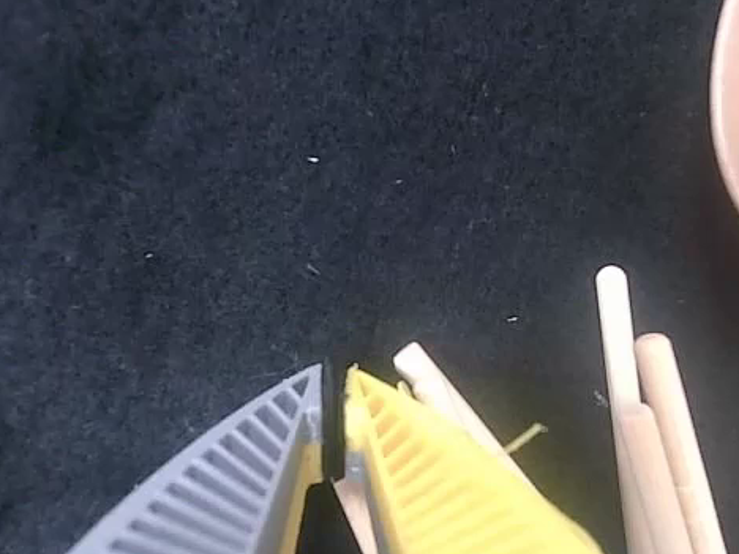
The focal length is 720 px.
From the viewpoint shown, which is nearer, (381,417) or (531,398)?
(381,417)

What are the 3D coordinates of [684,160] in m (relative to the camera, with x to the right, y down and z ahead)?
(0.062, -0.023, 0.139)

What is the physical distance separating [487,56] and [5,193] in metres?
0.090

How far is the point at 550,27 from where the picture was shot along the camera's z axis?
138mm

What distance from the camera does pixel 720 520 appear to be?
13.7 cm

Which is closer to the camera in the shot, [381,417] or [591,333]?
[381,417]

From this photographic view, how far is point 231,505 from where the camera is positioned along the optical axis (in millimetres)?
96

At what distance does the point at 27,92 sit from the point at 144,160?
0.023m

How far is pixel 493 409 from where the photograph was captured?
0.439ft

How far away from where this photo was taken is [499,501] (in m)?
0.094

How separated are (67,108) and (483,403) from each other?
92 mm

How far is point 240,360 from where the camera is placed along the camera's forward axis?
13.0cm

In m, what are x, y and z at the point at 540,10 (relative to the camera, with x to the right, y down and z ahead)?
(0.033, -0.052, 0.138)

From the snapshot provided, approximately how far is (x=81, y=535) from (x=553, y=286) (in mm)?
96

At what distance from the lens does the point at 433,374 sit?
132mm

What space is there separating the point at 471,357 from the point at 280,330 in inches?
1.41

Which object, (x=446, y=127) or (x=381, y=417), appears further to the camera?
(x=446, y=127)

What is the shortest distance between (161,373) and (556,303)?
0.242ft

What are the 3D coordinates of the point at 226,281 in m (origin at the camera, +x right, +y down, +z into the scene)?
(-0.026, 0.001, 0.131)

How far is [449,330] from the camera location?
5.28 inches

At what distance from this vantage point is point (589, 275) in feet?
0.448
